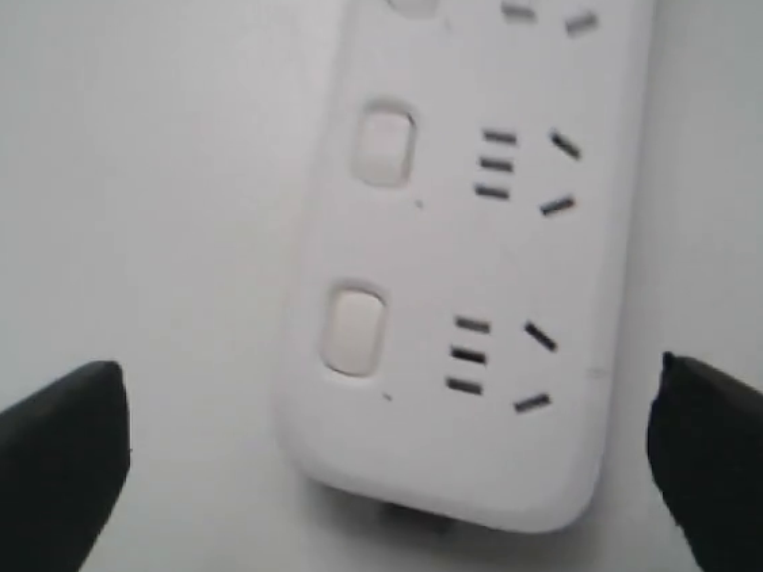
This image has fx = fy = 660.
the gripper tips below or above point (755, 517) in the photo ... Above.
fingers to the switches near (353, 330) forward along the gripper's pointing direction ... 3.2cm.
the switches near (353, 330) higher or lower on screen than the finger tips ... Higher.
